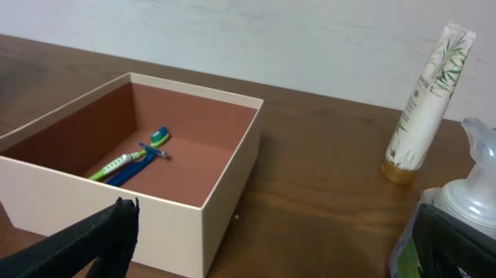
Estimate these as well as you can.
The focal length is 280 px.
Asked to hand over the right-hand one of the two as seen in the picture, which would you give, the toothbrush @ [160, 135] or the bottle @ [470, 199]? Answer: The bottle
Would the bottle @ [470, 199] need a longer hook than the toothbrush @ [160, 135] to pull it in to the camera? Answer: No
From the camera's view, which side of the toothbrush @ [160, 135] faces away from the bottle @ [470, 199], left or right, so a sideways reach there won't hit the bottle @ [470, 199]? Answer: Left
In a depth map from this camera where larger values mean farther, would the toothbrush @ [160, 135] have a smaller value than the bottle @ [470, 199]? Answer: No
